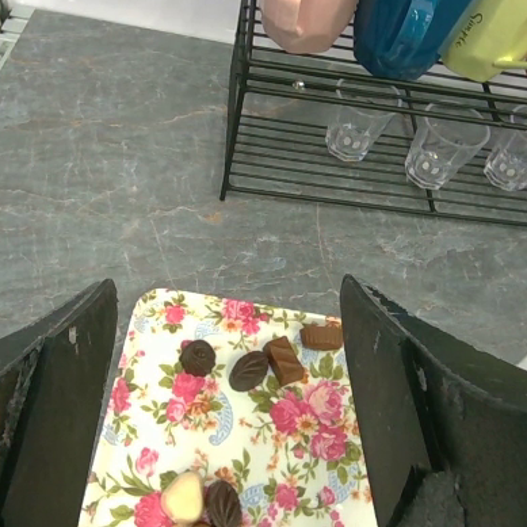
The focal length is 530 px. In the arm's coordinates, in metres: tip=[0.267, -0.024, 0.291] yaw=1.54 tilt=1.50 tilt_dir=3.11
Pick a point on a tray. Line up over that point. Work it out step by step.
Tray: at (285, 446)
Going straight down, the gripper lands at: (181, 476)
Offset right in the image ≈ 0.076 m
Offset up in the image ≈ 0.024 m
Image right, in the arm's axes = (cos(yaw), sin(yaw)) = (cos(1.54), sin(1.54)) = (0.031, 1.000)
Image up, in the arm's axes = (-sin(yaw), cos(yaw)) = (-1.000, 0.031)
Move = offset right × image right + offset up × image up = 0.076 × (0.031, 1.000) + 0.024 × (-1.000, 0.031) = (-0.022, 0.077) m
Target = tip + move = (0.267, -0.024) + (-0.022, 0.077) = (0.245, 0.053) m
Distance to move = √((-0.022)² + 0.077²) = 0.080 m
Lined up to begin with (within 0.02 m)? 0.080 ≥ 0.02, so no
